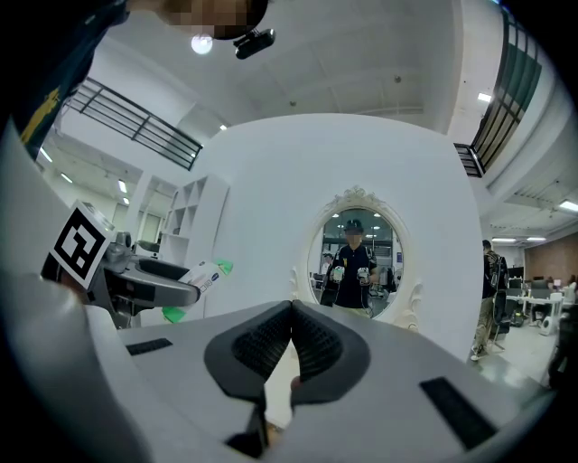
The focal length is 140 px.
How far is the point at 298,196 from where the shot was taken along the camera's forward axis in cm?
87.3

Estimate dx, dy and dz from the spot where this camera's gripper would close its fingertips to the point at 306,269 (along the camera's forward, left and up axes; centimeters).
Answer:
(60.2, -8.1, -13.4)

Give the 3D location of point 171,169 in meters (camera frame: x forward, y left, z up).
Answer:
(2.434, 2.864, 1.510)

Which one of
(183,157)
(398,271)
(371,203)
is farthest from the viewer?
(183,157)

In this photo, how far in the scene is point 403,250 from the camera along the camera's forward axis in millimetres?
521

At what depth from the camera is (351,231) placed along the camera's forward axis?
0.67 metres

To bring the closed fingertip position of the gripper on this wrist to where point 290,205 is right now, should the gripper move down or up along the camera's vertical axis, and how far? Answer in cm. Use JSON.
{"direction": "up", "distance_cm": 23.5}

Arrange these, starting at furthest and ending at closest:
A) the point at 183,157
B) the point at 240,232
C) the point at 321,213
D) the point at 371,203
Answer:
the point at 183,157 → the point at 240,232 → the point at 321,213 → the point at 371,203

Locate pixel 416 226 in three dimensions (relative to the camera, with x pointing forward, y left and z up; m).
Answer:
(0.508, -0.575, 0.033)

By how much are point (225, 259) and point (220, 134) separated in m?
3.17

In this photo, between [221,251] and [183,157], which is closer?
[221,251]

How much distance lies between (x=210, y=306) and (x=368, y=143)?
1823 mm

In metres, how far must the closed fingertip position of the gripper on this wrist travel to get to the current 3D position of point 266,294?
0.79

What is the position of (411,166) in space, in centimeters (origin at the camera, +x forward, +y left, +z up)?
(57.4, -65.7, 37.0)

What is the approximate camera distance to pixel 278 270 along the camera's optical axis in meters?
0.81

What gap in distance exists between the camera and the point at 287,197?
91.9 centimetres

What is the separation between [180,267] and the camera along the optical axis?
7.99 inches

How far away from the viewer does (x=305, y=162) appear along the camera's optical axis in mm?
931

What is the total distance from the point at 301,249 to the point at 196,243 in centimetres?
102.6

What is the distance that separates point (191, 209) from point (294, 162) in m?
1.16

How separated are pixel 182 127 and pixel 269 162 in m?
4.47

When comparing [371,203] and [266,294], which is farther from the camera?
[266,294]

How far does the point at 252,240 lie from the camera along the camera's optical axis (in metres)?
0.99

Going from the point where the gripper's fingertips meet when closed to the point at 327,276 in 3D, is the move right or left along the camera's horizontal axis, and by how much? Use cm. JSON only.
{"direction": "right", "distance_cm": 18.4}

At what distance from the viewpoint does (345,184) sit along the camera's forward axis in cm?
73.2

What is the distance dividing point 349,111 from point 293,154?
4960 mm

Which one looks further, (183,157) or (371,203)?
(183,157)
